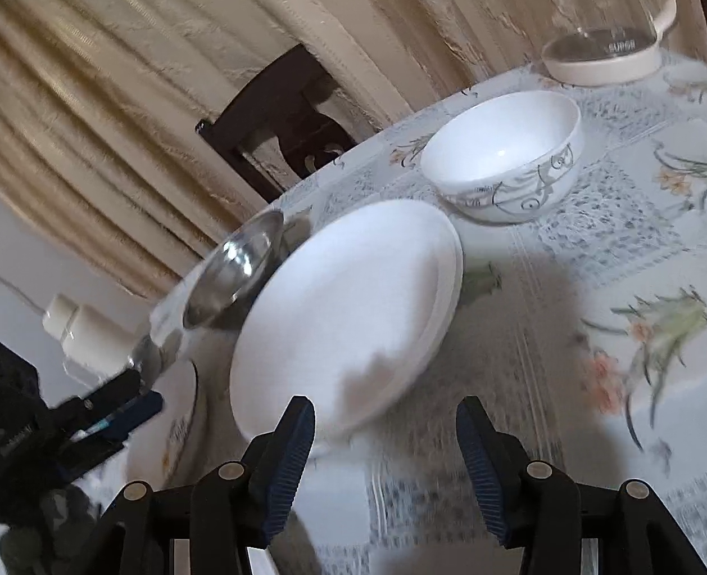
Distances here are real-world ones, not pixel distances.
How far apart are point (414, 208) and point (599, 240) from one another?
0.421 feet

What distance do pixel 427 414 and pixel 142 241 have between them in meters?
1.043

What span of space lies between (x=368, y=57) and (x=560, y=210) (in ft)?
1.573

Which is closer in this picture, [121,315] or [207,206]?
[207,206]

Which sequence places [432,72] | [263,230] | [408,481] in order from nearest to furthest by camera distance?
[408,481], [263,230], [432,72]

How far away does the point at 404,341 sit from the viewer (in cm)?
20.8

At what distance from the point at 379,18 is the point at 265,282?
463 mm

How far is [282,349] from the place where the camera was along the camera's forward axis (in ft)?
0.953

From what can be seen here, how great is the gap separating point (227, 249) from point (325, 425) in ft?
0.945

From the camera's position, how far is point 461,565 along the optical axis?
106mm

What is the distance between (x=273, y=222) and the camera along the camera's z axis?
374 millimetres

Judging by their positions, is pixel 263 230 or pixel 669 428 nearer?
pixel 669 428

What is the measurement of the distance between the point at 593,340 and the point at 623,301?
0.027 m

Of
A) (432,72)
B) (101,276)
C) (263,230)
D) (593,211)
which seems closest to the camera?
(593,211)

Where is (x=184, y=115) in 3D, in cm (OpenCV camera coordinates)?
(-42.6, -42.8, 70.9)

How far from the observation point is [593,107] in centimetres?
22.4

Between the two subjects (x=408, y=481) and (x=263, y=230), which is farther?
(x=263, y=230)

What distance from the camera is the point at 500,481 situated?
6.8 centimetres

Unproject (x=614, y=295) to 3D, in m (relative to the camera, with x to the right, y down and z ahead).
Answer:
(0.128, 0.002, 0.135)

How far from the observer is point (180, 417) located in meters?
0.341

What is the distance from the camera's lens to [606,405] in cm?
11.0

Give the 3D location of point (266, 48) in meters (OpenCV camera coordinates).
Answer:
(-0.201, -0.516, 0.602)

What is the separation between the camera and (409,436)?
6.50 inches
